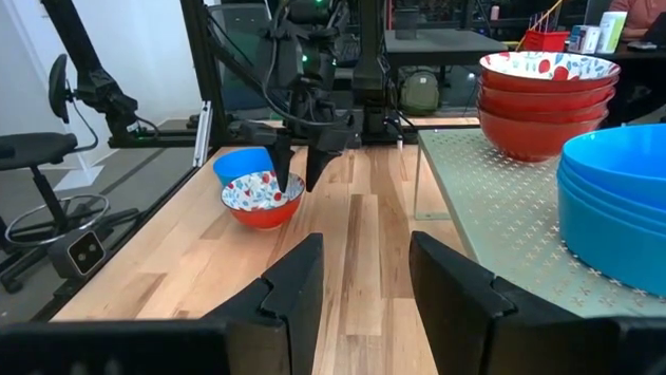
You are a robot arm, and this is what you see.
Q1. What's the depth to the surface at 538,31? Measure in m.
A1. 2.2m

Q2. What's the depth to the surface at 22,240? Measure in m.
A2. 1.9m

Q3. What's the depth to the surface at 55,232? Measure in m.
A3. 1.9m

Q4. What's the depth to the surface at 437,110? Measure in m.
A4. 3.6m

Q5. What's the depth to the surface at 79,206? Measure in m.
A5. 2.2m

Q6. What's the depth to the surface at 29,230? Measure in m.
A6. 2.0m

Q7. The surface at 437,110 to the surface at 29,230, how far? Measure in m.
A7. 3.5m

